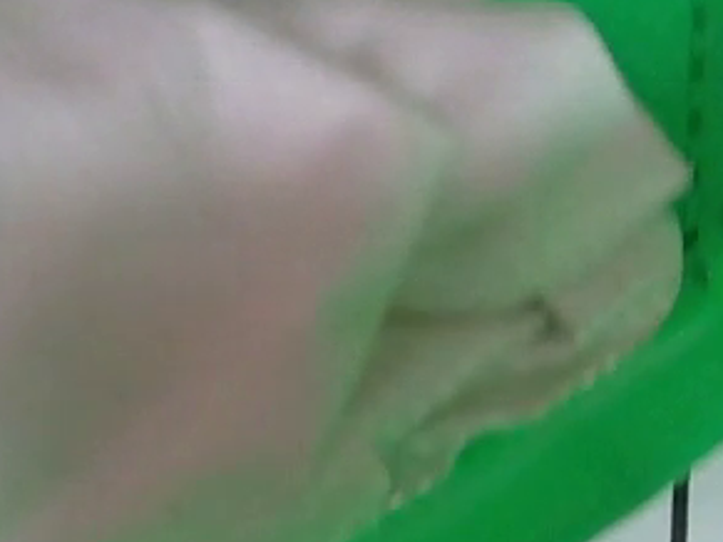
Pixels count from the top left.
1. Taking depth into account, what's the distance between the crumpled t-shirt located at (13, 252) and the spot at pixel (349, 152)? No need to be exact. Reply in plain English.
The estimated distance from the spot at pixel (349, 152) to the crumpled t-shirt located at (13, 252) is 6 cm.
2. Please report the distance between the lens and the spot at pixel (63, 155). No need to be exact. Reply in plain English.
The camera is separated from the spot at pixel (63, 155) by 17 cm.
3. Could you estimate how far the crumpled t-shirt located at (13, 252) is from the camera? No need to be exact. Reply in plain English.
Along the camera's viewing axis, the crumpled t-shirt located at (13, 252) is 16 cm out.
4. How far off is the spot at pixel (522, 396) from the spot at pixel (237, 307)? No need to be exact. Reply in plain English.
Measured point to point, the spot at pixel (237, 307) and the spot at pixel (522, 396) are 8 cm apart.
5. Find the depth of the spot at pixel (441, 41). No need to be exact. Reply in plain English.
The distance between the camera and the spot at pixel (441, 41) comes out to 23 cm.
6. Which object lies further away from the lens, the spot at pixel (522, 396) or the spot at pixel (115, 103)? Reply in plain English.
Comparing how far the spot at pixel (522, 396) and the spot at pixel (115, 103) are from the camera, the farther is the spot at pixel (522, 396).
